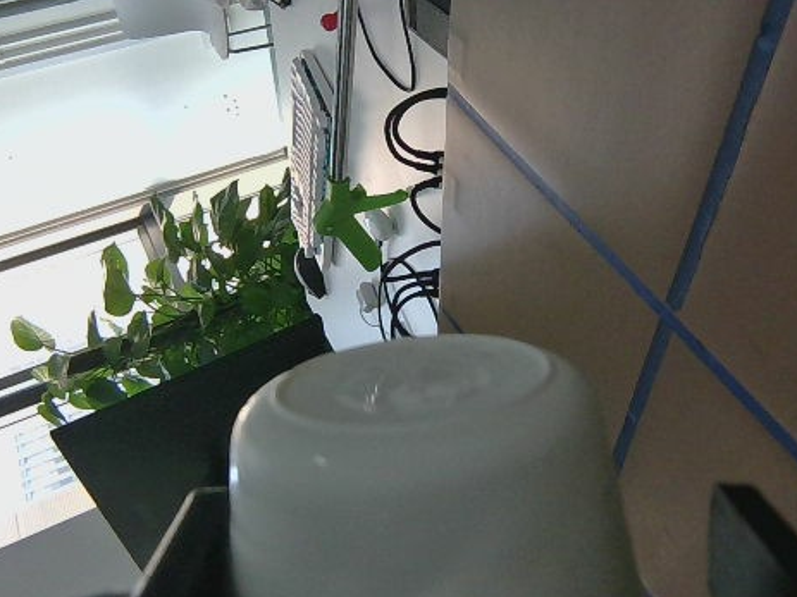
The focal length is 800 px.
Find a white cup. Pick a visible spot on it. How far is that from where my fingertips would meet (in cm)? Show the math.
Where the fingertips would meet: pixel (466, 506), depth ~ 16.0 cm
White cup: pixel (422, 484), depth ~ 11.4 cm
Forward = object depth - fingertip depth = 11.4 - 16.0 = -4.6 cm
Right of the fingertips ~ -1.0 cm
Down from the fingertips ~ -2.0 cm
Distance = sqrt(forward**2 + right**2 + down**2) = sqrt((-4.6)**2 + (-1.0)**2 + (-2.0)**2) = 5.1 cm
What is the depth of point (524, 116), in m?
0.495
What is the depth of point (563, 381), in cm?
14.0
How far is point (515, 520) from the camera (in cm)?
11.8
